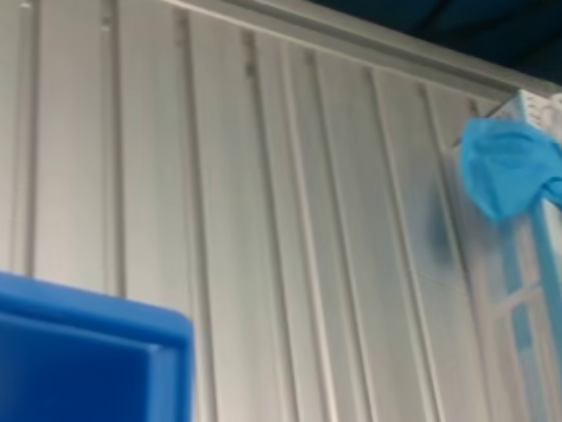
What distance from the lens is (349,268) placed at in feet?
1.598

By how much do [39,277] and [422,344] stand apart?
0.645 feet

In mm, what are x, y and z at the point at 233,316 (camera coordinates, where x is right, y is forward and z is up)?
(-22, 435, -47)

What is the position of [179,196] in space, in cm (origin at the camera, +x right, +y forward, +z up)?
(-4.8, 45.5, 0.7)

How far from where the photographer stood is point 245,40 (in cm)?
53.3

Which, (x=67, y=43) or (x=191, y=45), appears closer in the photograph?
(x=67, y=43)

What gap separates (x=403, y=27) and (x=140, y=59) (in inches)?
9.15

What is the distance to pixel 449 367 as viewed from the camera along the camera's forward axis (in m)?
0.487

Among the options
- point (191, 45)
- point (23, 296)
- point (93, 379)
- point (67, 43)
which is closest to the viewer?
point (23, 296)

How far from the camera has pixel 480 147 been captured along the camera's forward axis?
528 mm

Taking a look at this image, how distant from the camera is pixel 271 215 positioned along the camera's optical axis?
0.478 metres

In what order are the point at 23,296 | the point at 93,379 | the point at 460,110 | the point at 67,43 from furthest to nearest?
the point at 460,110 → the point at 67,43 → the point at 93,379 → the point at 23,296

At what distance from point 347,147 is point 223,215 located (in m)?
0.102

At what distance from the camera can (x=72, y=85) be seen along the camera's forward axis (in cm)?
45.6

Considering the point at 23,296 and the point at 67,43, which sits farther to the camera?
the point at 67,43

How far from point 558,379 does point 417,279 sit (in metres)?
0.092

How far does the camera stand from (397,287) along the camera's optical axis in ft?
1.630

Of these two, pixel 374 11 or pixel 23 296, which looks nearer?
pixel 23 296

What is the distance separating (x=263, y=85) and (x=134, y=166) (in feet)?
0.344

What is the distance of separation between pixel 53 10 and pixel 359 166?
0.585ft

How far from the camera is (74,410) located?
28.5cm

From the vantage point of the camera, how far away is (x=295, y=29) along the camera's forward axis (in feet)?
1.834

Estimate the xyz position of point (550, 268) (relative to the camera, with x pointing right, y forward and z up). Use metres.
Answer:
(0.130, 0.472, -0.028)
